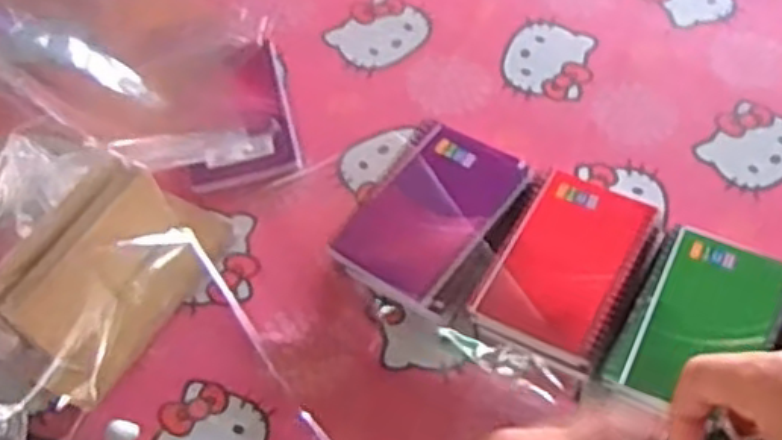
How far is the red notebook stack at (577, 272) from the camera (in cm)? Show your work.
Opposite edges: (603, 187), (524, 348)
True size ≈ 12.4 cm
Size in pixels = √((603 − 524)² + (348 − 187)²) = 179 px
Focal length ≈ 900 px
Distance = focal length × true size ÷ size in pixels = 900 × 12.4 ÷ 179 = 62.3 cm
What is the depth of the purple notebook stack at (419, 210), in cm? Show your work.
Opposite edges: (476, 139), (381, 296)
True size ≈ 13.0 cm
Size in pixels = √((476 − 381)² + (296 − 139)²) = 184 px
Distance = focal length × true size ÷ size in pixels = 900 × 13.0 ÷ 184 = 63.6 cm
